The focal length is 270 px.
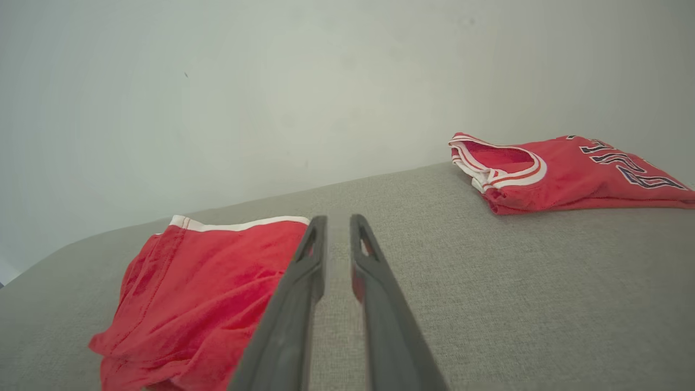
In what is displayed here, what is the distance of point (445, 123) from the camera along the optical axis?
0.569 metres

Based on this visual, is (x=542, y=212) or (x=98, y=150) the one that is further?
(x=98, y=150)

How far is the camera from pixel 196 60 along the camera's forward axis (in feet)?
1.763

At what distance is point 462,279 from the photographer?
0.225m

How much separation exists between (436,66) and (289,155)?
1.190ft

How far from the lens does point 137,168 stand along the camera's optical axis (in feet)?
2.189

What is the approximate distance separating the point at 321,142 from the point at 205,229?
377 millimetres

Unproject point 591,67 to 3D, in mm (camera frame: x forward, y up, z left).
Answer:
(502, 291, -477)

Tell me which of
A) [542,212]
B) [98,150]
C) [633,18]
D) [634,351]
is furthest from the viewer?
[98,150]

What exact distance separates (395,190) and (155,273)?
0.298m

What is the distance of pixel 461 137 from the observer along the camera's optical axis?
1.264 ft

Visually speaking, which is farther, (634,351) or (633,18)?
(633,18)

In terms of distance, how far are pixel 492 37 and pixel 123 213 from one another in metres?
0.993

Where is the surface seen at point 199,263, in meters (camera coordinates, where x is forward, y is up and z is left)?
(0.251, -0.045, 0.140)

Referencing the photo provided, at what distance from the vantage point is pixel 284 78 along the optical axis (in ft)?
1.788

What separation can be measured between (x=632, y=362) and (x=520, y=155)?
0.797ft

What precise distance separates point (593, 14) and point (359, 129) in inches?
18.94

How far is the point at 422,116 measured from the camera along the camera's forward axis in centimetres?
56.5

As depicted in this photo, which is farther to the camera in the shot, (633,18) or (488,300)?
(633,18)

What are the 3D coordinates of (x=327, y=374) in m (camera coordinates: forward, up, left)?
(0.184, -0.111, 0.015)

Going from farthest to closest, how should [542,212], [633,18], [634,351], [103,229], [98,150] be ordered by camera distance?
[103,229] > [98,150] > [633,18] > [542,212] > [634,351]

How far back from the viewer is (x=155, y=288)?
0.229 metres

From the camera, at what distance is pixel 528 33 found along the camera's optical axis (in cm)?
48.6
